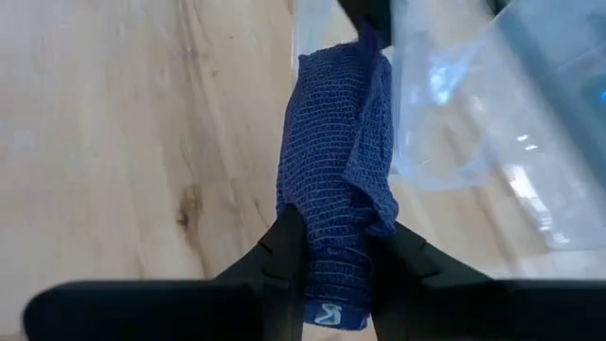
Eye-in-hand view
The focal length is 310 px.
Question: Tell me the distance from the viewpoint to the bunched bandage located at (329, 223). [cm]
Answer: 8.6 centimetres

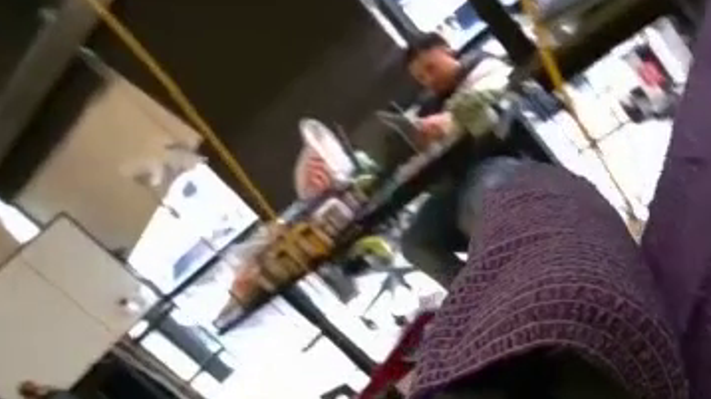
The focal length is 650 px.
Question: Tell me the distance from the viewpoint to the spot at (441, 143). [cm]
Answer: 211.3 centimetres

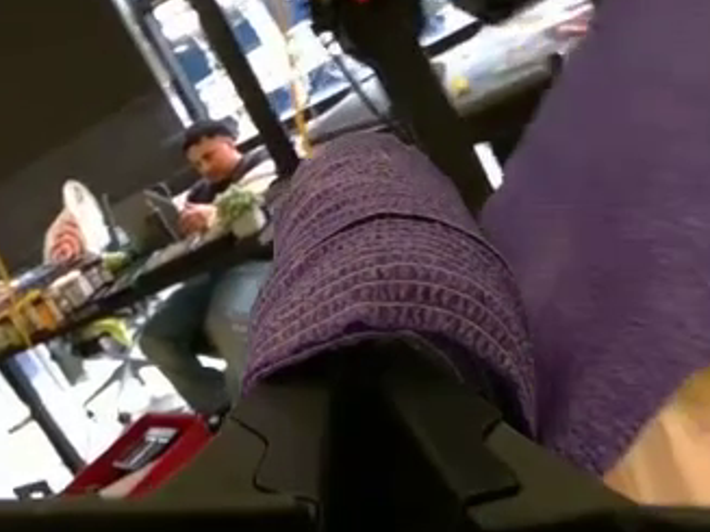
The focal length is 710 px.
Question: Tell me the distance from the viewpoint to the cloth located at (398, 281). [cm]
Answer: 9.9 centimetres

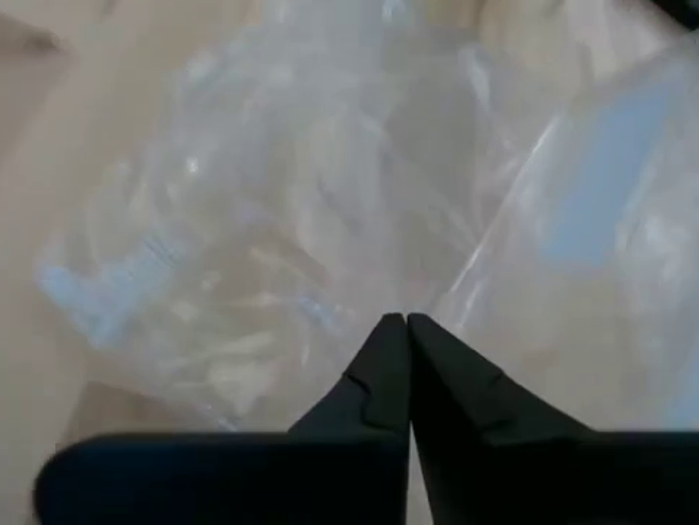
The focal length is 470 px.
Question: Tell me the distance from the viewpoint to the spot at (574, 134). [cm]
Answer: 30.2 centimetres

